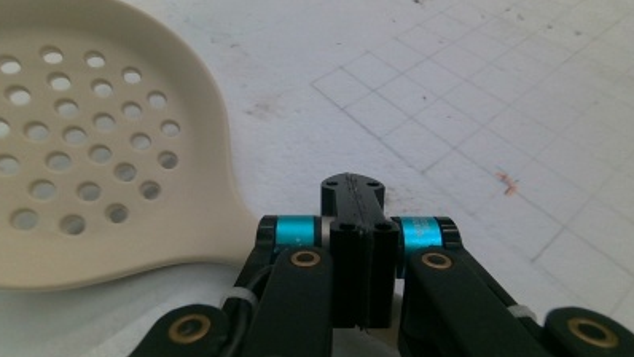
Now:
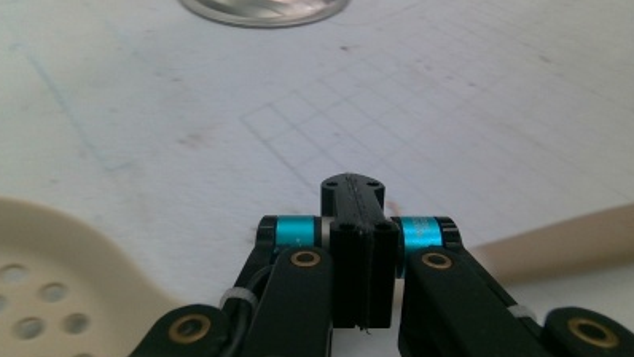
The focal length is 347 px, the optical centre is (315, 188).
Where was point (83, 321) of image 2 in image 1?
hidden
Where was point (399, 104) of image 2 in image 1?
[492, 60]
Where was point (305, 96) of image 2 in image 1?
[380, 56]
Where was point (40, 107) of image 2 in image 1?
hidden
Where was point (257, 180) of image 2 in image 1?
[339, 153]
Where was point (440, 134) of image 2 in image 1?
[549, 93]
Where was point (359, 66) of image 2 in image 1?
[437, 19]
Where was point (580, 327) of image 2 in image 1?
on the gripper
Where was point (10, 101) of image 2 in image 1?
hidden
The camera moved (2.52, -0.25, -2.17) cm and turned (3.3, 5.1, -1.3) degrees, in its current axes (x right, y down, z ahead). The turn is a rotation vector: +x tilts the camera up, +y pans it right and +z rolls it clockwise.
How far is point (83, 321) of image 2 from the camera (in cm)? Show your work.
In image 1: hidden, so can't triangulate
Depth: about 12.3 cm
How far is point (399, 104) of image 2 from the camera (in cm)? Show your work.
In image 1: (492, 60)
Lens distortion: small
With the camera's turn undone = (492, 60) rotated by (-3.3, -5.1, 1.3) degrees = (454, 90)
Parallax in x = 454 - 399 = 55 px
Pixels from centre = 454 - 315 = 139 px
Depth = (focal length * move right - pixels from centre * move ahead) / parallax = (347 * 2.52 - 139 * (-2.17)) / 55 = (874.44 - (-301.63)) / 55 = 1176.07 / 55 = 21.4 cm
